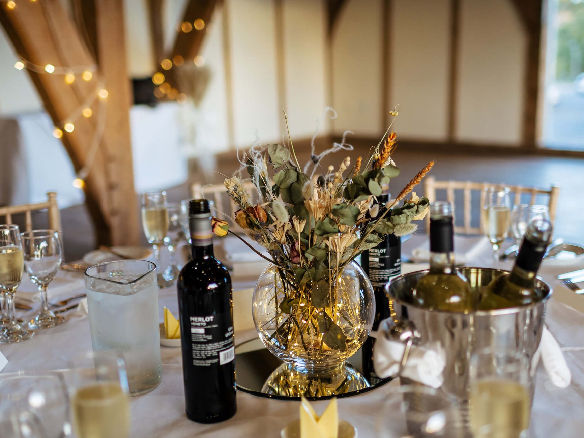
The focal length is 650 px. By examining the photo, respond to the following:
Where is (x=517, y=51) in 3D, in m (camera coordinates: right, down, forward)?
(2.96, -2.20, 8.48)

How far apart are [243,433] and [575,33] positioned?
859 cm

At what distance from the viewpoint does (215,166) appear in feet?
25.1

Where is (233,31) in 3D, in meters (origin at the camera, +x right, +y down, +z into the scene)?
(-0.80, -2.58, 9.05)

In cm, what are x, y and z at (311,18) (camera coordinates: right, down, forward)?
(31, -315, 1028)

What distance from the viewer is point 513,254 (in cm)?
190

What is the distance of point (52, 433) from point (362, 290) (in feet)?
1.95

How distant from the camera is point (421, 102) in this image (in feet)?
31.5

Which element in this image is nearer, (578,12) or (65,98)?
(65,98)

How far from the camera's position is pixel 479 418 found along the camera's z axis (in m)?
0.76

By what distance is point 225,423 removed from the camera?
1080 millimetres

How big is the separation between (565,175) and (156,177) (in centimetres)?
447

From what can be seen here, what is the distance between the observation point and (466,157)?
8726 mm

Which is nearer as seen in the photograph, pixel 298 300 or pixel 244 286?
pixel 298 300

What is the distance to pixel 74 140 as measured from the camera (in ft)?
11.9

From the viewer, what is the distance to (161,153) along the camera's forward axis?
22.7 ft

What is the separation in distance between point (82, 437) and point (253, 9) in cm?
912

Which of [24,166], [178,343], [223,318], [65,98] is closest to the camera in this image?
[223,318]

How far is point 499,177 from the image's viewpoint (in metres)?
7.06

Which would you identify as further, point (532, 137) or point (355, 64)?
point (355, 64)

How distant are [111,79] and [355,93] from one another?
7.06 metres

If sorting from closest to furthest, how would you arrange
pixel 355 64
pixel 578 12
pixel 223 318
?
pixel 223 318 < pixel 578 12 < pixel 355 64

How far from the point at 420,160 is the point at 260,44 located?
9.57ft
